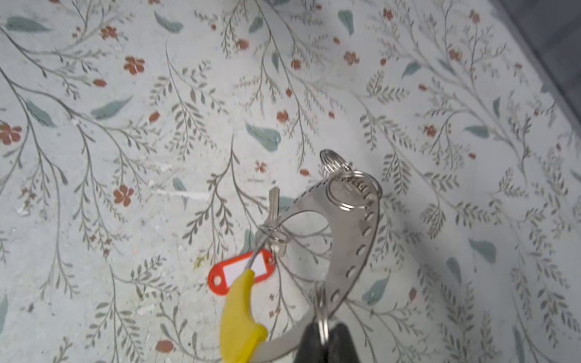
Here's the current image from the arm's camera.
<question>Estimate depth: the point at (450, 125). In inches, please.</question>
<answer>13.6</answer>
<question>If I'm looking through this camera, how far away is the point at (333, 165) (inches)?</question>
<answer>11.7</answer>
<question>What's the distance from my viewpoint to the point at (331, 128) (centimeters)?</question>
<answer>31.8</answer>
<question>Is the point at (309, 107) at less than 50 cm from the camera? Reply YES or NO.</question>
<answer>YES</answer>
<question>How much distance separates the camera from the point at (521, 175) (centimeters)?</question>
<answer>34.5</answer>
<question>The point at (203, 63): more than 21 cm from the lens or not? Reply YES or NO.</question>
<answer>YES</answer>
